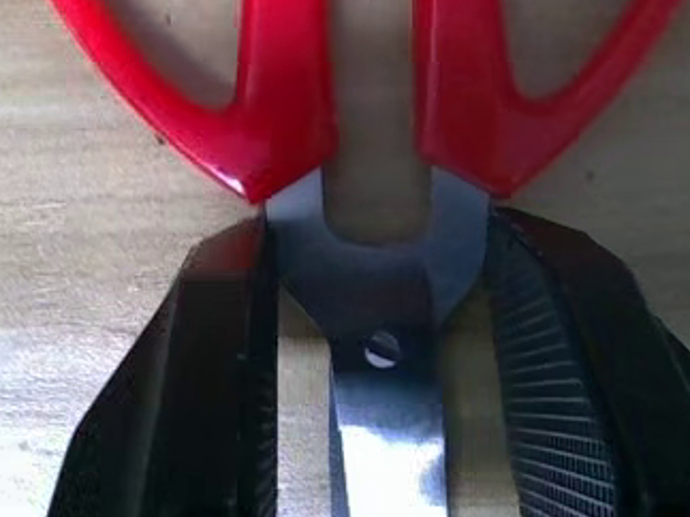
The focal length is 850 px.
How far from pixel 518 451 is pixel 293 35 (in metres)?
0.056

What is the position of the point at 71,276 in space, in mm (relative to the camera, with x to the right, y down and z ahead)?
(-34, 2, 104)

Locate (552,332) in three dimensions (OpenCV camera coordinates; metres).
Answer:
(0.019, 0.007, 0.079)

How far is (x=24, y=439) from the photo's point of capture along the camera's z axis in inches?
4.21

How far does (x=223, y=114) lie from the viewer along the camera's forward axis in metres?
0.106

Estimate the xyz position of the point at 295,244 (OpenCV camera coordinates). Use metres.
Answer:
(-0.006, -0.002, 0.106)

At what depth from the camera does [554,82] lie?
10.4 cm

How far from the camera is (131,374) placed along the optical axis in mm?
78

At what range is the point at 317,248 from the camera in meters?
0.105

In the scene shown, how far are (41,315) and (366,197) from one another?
0.043 metres

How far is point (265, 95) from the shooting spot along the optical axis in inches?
4.16

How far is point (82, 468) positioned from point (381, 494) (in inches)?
1.72

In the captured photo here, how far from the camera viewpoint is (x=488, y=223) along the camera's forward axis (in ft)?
0.343

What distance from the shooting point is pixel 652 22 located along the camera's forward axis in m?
0.098

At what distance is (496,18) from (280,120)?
0.030m

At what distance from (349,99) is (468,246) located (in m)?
0.024

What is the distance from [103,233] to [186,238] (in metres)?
0.011

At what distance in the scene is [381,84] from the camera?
0.354ft
